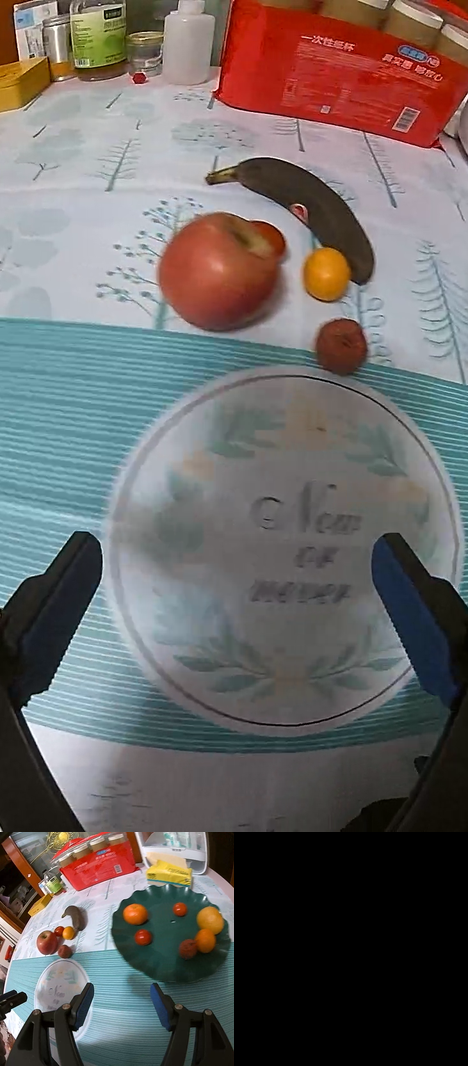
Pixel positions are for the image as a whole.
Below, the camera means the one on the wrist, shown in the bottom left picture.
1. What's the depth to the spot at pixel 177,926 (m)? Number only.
0.182
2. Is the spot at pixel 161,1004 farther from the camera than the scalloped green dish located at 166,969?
no
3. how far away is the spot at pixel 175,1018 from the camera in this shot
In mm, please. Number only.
60
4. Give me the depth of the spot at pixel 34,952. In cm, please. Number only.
32.4
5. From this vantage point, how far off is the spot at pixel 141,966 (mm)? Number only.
154
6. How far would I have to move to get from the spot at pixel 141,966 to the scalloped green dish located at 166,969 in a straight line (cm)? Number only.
3.9
